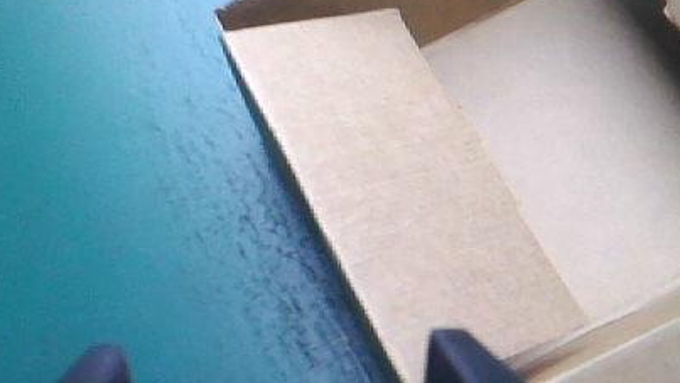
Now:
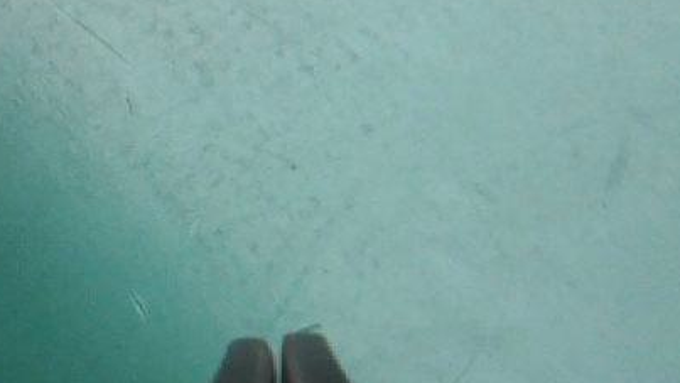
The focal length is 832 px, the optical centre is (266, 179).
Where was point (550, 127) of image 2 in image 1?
out of view
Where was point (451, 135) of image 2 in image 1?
out of view
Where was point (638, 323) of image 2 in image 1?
out of view
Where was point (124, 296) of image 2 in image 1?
out of view
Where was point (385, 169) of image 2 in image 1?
out of view
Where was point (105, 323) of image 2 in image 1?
out of view
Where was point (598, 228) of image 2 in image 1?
out of view
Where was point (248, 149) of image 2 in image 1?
out of view
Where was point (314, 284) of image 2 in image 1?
out of view
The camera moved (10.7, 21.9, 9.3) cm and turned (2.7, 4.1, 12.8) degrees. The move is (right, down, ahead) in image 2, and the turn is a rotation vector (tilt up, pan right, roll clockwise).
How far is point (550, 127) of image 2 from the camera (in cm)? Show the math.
In image 1: out of view, so can't triangulate
Depth by eye ≈ 24.4 cm
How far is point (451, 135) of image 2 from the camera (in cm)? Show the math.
In image 1: out of view, so can't triangulate
Depth by eye ≈ 25.0 cm
